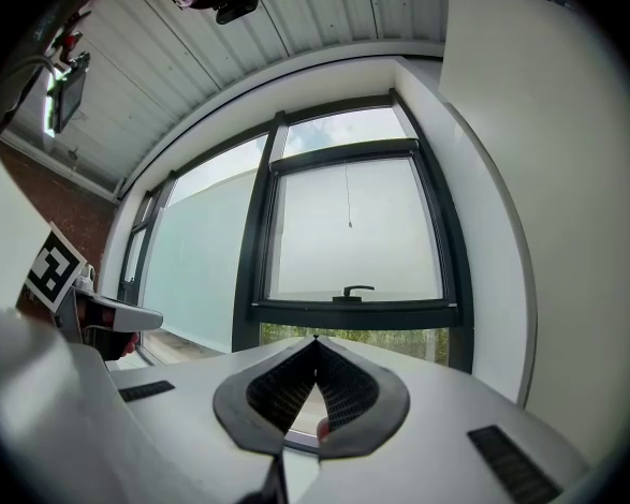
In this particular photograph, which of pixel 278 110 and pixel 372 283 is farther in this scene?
pixel 278 110

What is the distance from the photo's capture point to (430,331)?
558 millimetres

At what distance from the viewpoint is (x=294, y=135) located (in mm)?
1135

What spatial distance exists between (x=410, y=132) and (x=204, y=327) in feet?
5.82

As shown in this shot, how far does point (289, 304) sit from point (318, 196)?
0.57 meters

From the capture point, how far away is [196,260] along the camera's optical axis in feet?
3.47

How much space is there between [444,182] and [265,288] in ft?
3.14

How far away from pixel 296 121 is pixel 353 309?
58.35 inches

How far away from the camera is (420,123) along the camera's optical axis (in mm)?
663

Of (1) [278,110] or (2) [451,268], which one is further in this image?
(1) [278,110]

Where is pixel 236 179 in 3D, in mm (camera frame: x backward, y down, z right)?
(-1162, -582, -624)

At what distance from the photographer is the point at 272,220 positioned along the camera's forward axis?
2.832 ft

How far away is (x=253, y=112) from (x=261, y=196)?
100.9 centimetres

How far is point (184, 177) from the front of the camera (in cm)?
160.9

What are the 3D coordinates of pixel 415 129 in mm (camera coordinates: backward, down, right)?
(-694, -685, 560)

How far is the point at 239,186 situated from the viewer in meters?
1.12

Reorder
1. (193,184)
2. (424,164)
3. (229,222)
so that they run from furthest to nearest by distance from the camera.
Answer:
(193,184) → (229,222) → (424,164)

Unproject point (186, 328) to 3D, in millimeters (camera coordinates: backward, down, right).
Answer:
(-941, 566, -955)

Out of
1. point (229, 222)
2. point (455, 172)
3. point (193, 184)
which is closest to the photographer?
point (455, 172)

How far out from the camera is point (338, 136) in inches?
39.26

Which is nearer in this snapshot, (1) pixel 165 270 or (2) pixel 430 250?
(2) pixel 430 250

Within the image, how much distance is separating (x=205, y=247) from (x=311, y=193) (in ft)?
2.82

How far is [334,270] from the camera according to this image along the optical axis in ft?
2.35
